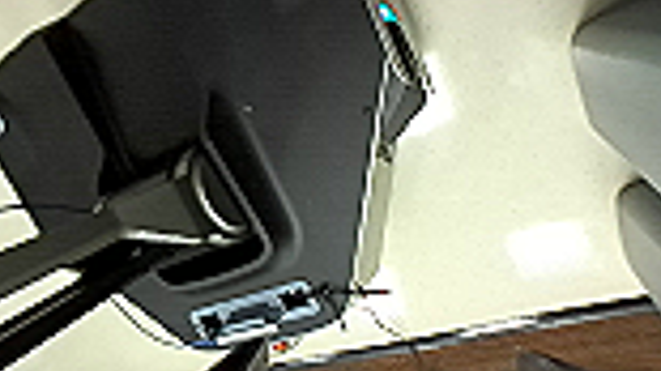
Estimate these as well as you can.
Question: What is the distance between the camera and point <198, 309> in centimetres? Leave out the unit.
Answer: 59.4

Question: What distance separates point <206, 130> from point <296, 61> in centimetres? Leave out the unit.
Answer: 12.9

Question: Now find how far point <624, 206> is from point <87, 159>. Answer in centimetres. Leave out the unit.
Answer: 87.0

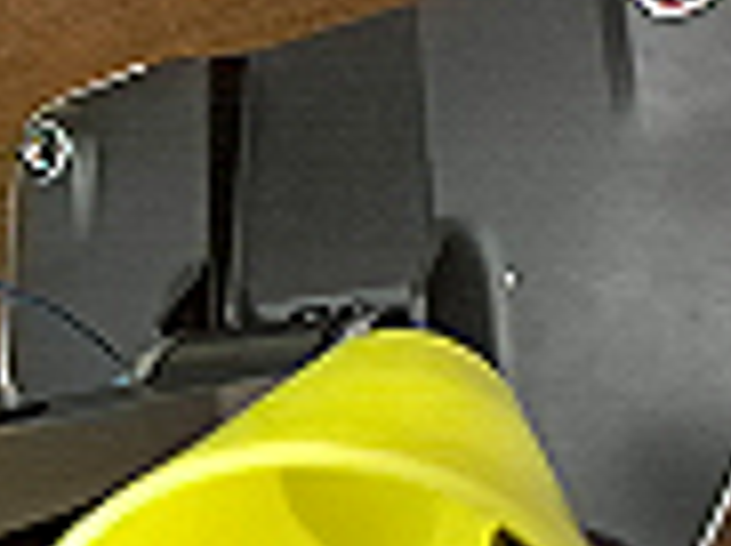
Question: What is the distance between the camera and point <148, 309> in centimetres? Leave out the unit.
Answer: 60.3

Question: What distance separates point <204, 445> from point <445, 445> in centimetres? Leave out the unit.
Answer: 3.5

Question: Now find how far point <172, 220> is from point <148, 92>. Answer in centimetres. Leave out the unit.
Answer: 12.4

